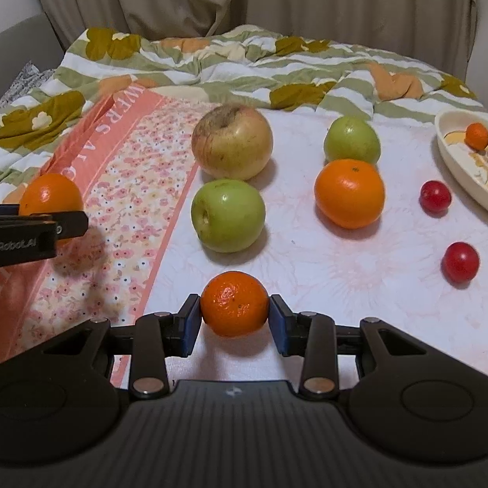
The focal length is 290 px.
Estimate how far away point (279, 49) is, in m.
0.93
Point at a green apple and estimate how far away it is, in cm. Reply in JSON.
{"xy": [228, 215], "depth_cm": 19.1}
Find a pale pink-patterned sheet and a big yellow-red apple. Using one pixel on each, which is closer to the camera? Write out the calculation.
Pale pink-patterned sheet: at (346, 273), depth ≈ 20.0 cm
Big yellow-red apple: at (233, 141), depth ≈ 22.2 cm
Depths: 20.0 < 22.2
Closer: pale pink-patterned sheet
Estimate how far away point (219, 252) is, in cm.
20.7
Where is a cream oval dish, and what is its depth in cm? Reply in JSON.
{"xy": [463, 176], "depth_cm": 21.4}
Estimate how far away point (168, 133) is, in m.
0.33
